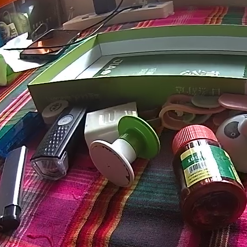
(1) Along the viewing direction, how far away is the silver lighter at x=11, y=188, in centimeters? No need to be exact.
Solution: Looks like 18 cm.
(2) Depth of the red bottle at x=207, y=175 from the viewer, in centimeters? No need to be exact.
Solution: 11 cm.
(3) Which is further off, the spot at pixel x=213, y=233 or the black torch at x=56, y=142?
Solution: The black torch at x=56, y=142 lies farther out.
